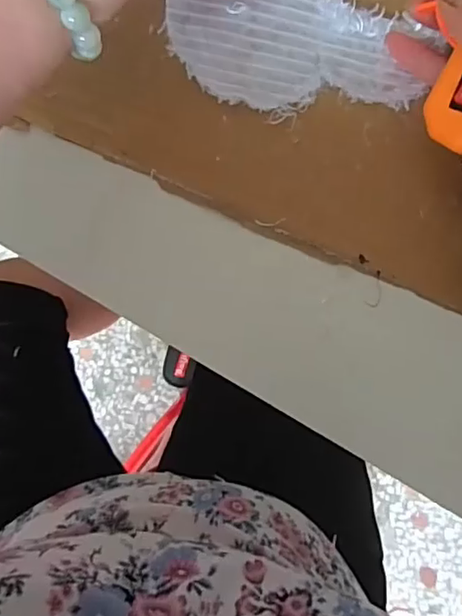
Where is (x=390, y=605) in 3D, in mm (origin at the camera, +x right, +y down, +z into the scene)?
(279, 494, 1003)

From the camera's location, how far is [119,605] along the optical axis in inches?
9.55

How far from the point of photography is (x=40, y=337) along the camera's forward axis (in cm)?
56.7

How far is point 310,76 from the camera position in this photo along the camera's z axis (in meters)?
0.262

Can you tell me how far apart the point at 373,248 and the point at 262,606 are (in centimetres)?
16.4

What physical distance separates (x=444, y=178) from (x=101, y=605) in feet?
0.767

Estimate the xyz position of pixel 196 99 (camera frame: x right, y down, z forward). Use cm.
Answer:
(-1.7, -10.6, 26.7)

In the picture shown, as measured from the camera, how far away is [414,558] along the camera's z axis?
1005mm

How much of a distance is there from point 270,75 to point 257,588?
0.240 meters

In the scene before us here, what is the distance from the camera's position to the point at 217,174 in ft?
0.878

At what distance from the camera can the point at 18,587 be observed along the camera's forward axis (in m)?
0.232

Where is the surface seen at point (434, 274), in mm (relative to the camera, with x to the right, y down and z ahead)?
(98, -18, 257)

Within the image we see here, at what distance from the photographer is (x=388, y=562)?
100.3 centimetres

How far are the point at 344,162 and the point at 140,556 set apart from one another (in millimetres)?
209

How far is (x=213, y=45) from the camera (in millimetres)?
266

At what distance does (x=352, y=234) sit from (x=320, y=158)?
0.133 feet

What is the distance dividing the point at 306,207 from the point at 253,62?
0.261 ft

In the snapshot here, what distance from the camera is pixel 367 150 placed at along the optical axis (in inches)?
10.24
